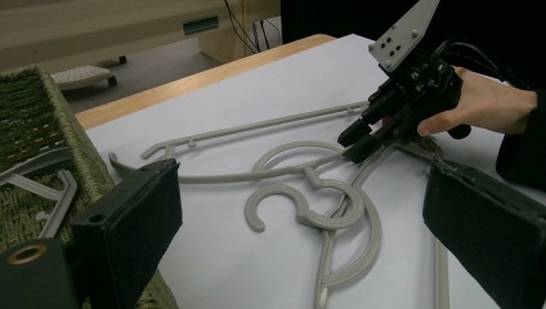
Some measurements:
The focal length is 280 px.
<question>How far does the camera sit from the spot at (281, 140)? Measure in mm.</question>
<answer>376 millimetres</answer>
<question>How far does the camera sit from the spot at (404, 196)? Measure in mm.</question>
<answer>304 millimetres</answer>
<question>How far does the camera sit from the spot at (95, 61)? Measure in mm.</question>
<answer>1266 millimetres</answer>
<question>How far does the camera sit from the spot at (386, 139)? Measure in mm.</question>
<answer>307 millimetres</answer>
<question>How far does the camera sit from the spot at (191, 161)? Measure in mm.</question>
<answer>344 millimetres</answer>
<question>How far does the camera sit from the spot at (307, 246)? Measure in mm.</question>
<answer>258 millimetres</answer>
